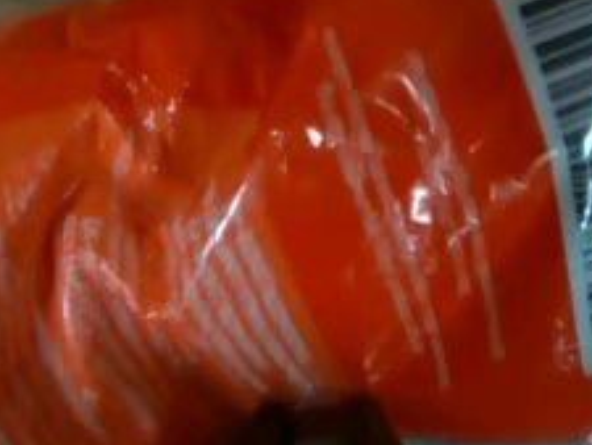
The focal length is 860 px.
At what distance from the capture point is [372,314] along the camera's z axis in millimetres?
87

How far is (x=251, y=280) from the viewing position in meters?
0.085

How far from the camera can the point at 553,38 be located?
7.7 centimetres

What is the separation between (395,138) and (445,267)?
0.014 m

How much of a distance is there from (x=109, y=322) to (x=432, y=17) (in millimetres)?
44

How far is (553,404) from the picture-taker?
95 mm

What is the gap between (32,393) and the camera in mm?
92

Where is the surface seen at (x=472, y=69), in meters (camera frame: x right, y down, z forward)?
(0.017, -0.014, 0.079)

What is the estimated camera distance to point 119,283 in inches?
3.44

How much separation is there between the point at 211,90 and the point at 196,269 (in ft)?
0.059

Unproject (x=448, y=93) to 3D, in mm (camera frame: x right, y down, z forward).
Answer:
(14, -12, 80)

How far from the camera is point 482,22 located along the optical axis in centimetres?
7.7

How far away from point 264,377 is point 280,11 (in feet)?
0.124

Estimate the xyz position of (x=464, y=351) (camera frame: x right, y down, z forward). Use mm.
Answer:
(18, 13, 90)

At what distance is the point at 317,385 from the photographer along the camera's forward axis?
9.0 centimetres

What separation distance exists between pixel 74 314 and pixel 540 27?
5.4 centimetres

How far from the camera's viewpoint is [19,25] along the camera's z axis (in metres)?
0.098
